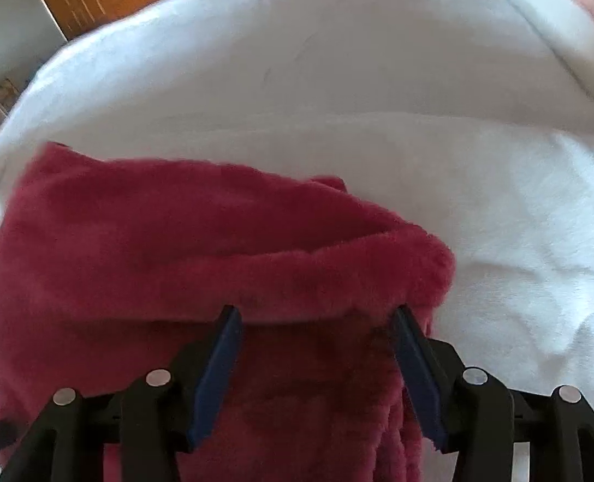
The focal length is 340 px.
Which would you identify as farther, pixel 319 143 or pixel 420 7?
pixel 420 7

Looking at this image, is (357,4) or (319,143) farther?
(357,4)

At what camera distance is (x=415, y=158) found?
0.931ft

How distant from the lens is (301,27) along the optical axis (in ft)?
2.315

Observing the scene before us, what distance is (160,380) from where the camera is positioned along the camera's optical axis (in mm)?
80

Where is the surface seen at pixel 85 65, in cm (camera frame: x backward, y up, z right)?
(-95.3, 65.1, -80.7)

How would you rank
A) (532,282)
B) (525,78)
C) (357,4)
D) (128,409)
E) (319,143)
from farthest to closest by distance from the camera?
(357,4) → (525,78) → (319,143) → (532,282) → (128,409)

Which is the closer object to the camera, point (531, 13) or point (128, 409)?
point (128, 409)

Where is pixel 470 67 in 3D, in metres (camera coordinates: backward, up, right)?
(-0.525, 0.337, 0.334)

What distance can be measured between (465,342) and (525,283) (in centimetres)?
7.6

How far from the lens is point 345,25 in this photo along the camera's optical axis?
0.671 m

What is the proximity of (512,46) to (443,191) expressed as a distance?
22.83 inches

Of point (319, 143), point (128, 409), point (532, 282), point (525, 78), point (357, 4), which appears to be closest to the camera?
point (128, 409)

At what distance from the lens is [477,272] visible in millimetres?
240

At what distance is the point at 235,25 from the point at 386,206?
2.642ft

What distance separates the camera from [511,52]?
524mm

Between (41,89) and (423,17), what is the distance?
145.0 centimetres

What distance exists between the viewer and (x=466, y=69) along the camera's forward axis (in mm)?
524

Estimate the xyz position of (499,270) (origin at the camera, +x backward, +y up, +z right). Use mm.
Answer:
(-237, -25, 164)

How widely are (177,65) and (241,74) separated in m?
0.235

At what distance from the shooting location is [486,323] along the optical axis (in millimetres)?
221

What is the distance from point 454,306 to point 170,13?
1303 millimetres

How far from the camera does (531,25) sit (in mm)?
536
